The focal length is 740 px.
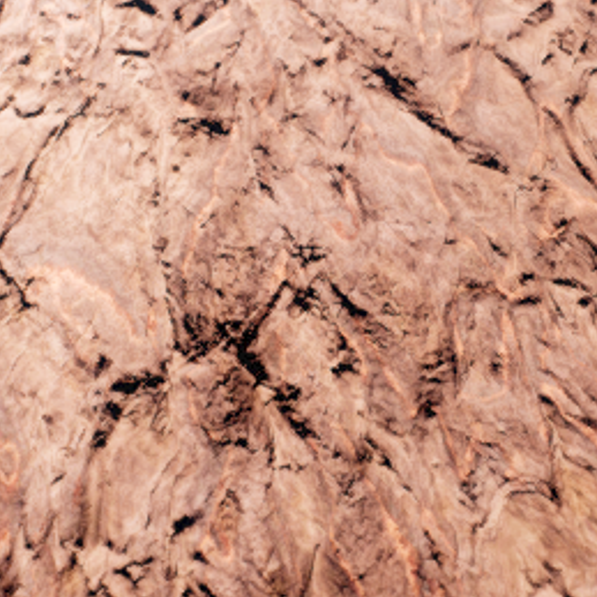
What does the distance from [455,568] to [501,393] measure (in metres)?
0.67

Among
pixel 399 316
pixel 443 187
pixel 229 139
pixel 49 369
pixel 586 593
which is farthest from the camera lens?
pixel 229 139

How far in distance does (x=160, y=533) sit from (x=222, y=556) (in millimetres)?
274

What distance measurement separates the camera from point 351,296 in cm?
317

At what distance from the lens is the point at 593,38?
135 inches

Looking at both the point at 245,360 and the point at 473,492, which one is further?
the point at 245,360

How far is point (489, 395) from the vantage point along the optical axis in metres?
2.81

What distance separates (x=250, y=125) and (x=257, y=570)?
6.88ft

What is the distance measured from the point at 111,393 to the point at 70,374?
0.24 m

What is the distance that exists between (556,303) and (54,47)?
3295mm

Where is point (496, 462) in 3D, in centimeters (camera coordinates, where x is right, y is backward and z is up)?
(75, -269, -61)

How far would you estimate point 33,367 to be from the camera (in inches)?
139

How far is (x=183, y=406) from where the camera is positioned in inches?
125

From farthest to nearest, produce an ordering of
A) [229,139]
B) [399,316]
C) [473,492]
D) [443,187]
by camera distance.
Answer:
[229,139] → [443,187] → [399,316] → [473,492]

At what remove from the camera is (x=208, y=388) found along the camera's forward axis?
3.17 m

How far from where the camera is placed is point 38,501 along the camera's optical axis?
320cm

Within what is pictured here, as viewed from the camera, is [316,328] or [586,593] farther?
[316,328]

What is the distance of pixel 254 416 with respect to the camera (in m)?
3.06

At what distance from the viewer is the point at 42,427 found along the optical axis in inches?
133

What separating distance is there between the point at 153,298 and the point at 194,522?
1.04 metres

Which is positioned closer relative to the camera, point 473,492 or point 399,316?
point 473,492

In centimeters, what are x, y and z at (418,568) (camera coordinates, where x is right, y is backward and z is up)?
(43, -259, -94)

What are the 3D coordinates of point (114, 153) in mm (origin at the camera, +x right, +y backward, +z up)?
(-900, -3999, 748)
